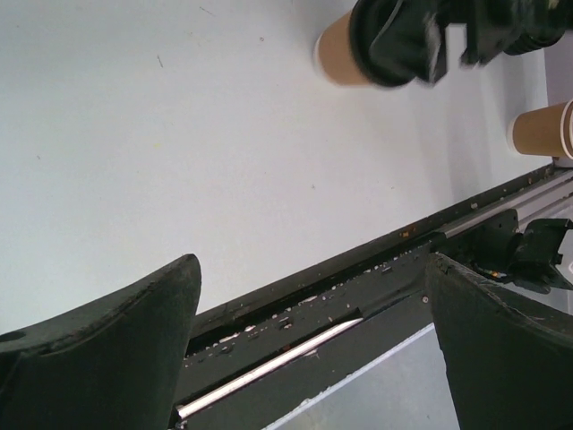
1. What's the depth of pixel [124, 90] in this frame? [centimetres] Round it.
34
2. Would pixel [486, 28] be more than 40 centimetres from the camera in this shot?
No
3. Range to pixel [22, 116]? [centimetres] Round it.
31
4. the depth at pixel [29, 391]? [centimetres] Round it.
6
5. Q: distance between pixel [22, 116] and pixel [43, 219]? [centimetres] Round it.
8
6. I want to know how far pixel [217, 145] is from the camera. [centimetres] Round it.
38
